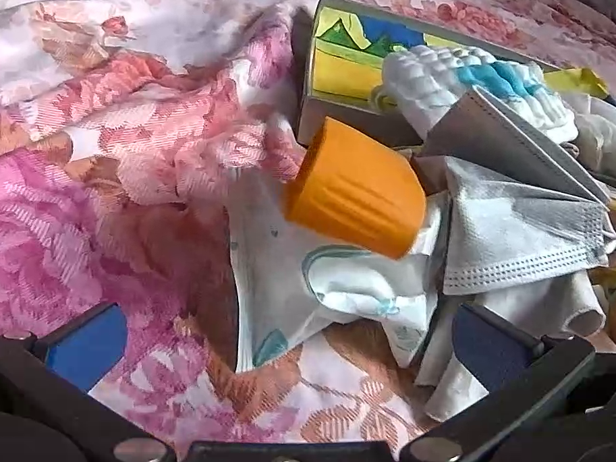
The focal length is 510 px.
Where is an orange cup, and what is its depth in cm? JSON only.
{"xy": [355, 192], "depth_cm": 16.4}
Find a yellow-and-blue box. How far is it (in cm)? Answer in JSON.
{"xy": [345, 57], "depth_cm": 48.5}
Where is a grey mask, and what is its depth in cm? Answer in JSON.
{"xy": [520, 239], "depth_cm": 19.4}
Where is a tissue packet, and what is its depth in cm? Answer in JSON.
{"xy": [318, 293], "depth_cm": 18.1}
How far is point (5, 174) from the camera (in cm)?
22.6
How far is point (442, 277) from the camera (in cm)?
20.2
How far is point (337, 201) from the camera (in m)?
0.162
